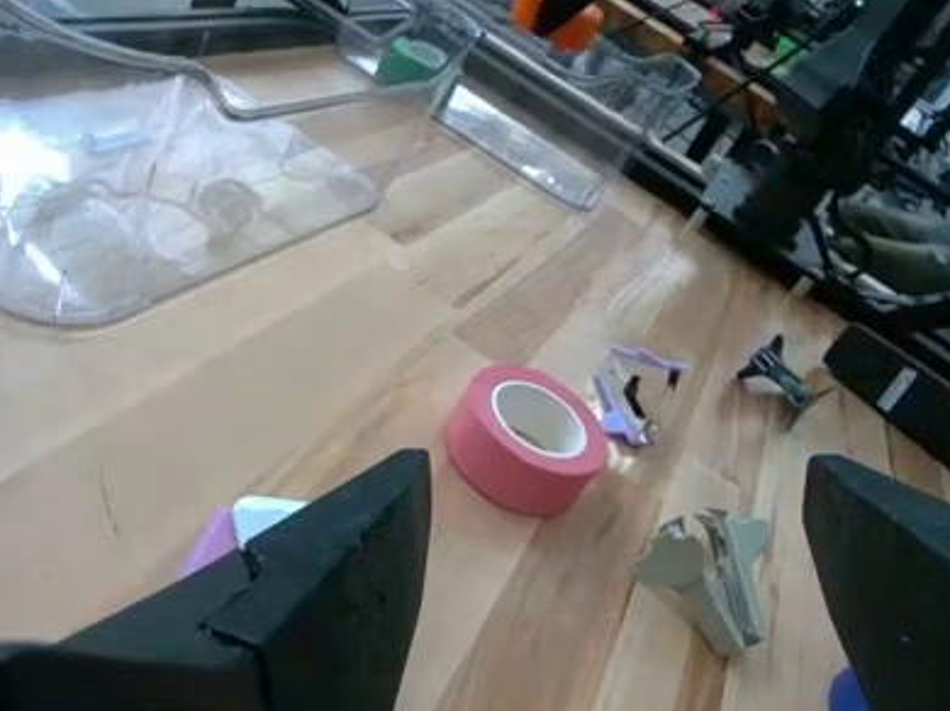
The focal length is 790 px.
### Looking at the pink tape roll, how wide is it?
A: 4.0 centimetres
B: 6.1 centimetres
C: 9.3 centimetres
B

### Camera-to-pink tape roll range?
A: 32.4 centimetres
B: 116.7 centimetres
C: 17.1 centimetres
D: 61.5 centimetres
A

